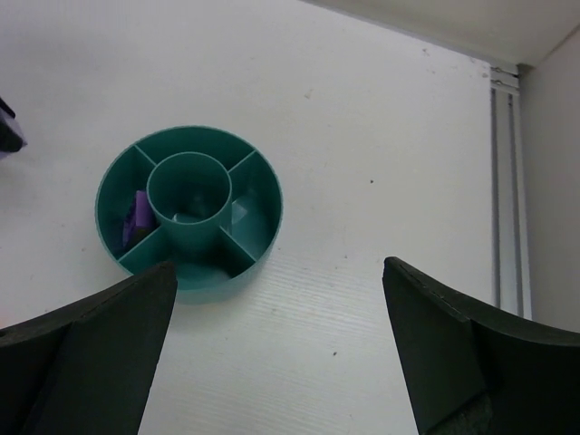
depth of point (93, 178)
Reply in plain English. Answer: Roughly 383 mm from the viewpoint.
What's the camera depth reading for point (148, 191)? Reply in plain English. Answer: 261 mm.
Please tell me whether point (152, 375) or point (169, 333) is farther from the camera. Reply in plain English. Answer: Point (169, 333) sits farther back.
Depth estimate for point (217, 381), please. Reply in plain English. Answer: 328 mm or so.
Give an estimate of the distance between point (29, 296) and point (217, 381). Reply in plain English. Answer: Looks like 191 mm.
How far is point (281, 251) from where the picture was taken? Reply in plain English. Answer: Estimated at 387 mm.
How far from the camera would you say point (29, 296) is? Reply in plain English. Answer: Looks like 329 mm.
